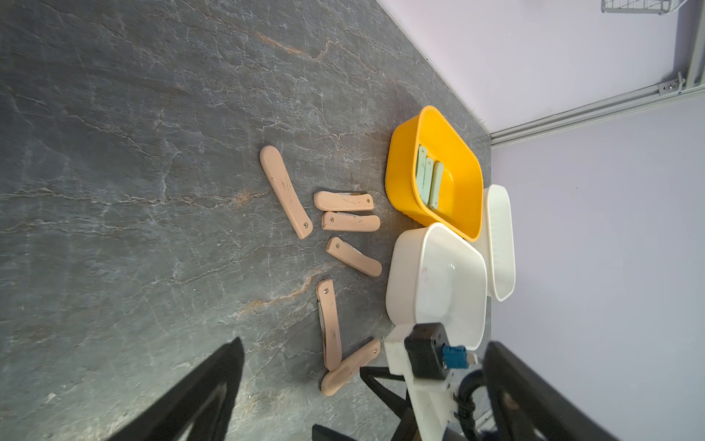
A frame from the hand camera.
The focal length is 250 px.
the long peach knife at (270,157) relative offset (hand frame) (inches; use signs: + is right and down and forward)	-3.5, -1.0, +7.6
